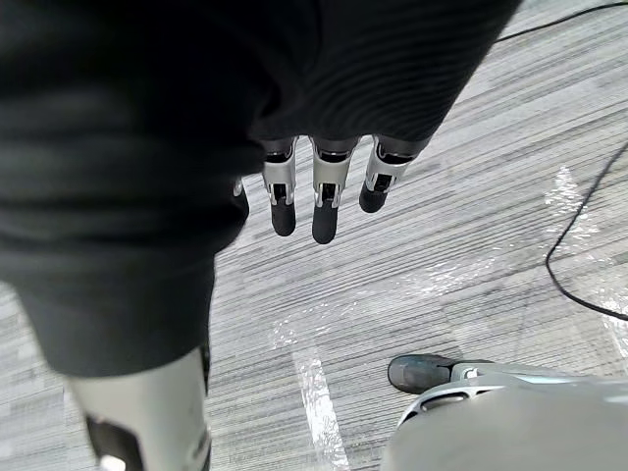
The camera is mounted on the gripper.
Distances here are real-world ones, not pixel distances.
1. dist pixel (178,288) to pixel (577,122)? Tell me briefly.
approx 0.776 metres
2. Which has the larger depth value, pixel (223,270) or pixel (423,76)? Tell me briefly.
It would be pixel (223,270).
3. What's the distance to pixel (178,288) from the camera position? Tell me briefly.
It's roughly 0.053 metres from the lens.
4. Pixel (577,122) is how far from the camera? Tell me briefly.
It's 0.554 metres away.
